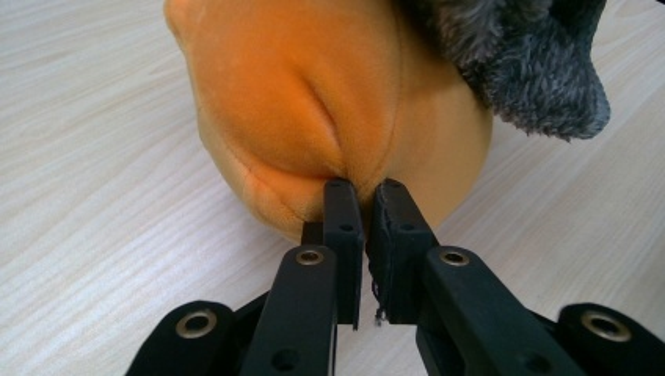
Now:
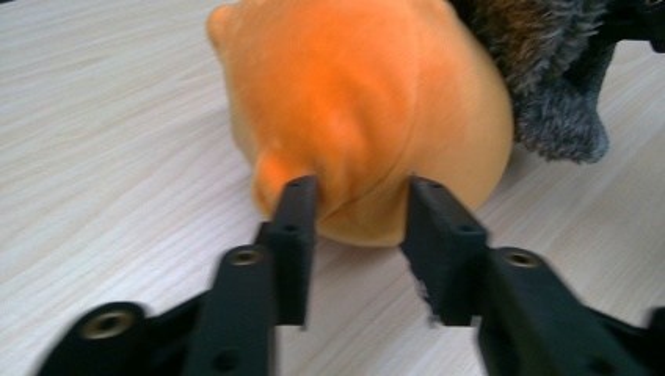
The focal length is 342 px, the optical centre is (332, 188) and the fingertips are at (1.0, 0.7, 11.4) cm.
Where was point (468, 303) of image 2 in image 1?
[413, 301]
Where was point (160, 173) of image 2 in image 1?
[129, 171]
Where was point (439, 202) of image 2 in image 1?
[392, 201]
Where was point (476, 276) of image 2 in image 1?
[416, 275]
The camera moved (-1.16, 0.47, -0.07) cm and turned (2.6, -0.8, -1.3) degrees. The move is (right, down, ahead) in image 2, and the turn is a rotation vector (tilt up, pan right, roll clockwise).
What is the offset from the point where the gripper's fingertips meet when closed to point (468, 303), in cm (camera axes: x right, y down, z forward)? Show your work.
Same point in image 1: (413, 301)
Lens distortion: small
Corrected for the turn = (413, 301) rotated by (-2.6, 0.8, 1.3) degrees = (417, 321)
Shift in x = 417 − 468 = -51 px
Pixels from centre = 417 − 332 = 85 px
Depth = (focal length × move right − pixels from centre × move ahead) ÷ shift = (342 × (-1.16) − 85 × (-0.07)) ÷ (-51) = (-396.72 − (-5.95)) ÷ (-51) = -390.77 ÷ (-51) = 7.7 cm
Right of the camera = (x − centre x) × depth ÷ focal length = (468 − 332) × 7.7 ÷ 342 = 3.1 cm
Down from the camera = (y − centre y) × depth ÷ focal length = (303 − 188) × 7.7 ÷ 342 = 2.6 cm
Offset = (right, down, depth) − fingertips = (3.1, 2.6, 7.7) − (1.0, 0.7, 11.4) = (2.1, 1.9, -3.7) cm
Between the fingers? maybe
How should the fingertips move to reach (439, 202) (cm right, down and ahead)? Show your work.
Same point in image 1: (392, 201)
Lens distortion: small
Corrected for the turn = (392, 201) rotated by (-2.6, 0.8, 1.3) degrees = (397, 218)
Shift in x = 397 − 439 = -42 px
Pixels from centre = 397 − 332 = 65 px
Depth = (focal length × move right − pixels from centre × move ahead) ÷ shift = (342 × (-1.16) − 65 × (-0.07)) ÷ (-42) = (-396.72 − (-4.55)) ÷ (-42) = -392.17 ÷ (-42) = 9.3 cm
Right of the camera = (x − centre x) × depth ÷ focal length = (439 − 332) × 9.3 ÷ 342 = 2.9 cm
Down from the camera = (y − centre y) × depth ÷ focal length = (202 − 188) × 9.3 ÷ 342 = 0.4 cm
Offset = (right, down, depth) − fingertips = (2.9, 0.4, 9.3) − (1.0, 0.7, 11.4) = (1.9, -0.3, -2.1) cm
Between the fingers? yes
